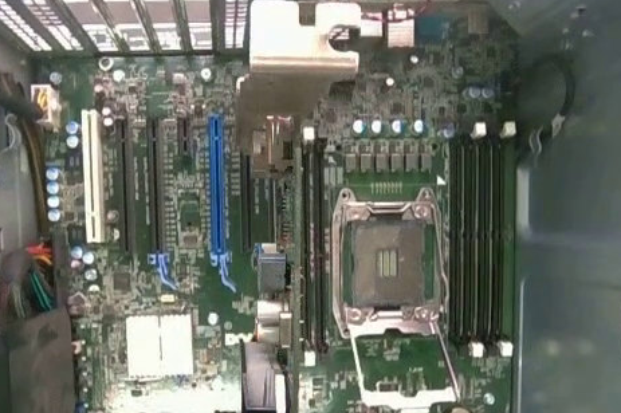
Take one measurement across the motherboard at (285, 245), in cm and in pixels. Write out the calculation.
Physical span ≈ 30.5 cm
Opposite edges: (69, 257), (512, 234)
Apparent span = √((512 − 69)² + (257 − 234)²) = 444 px
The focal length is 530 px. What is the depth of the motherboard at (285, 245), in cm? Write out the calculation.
Distance = focal length × physical span ÷ apparent span = 530 × 30.5 ÷ 444 = 36.4 cm
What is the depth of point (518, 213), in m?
0.365
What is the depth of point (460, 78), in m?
0.359
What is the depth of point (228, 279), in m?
0.362
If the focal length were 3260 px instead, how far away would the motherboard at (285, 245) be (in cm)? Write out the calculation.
Distance = focal length × physical span ÷ apparent span = 3260 × 30.5 ÷ 444 = 223.9 cm
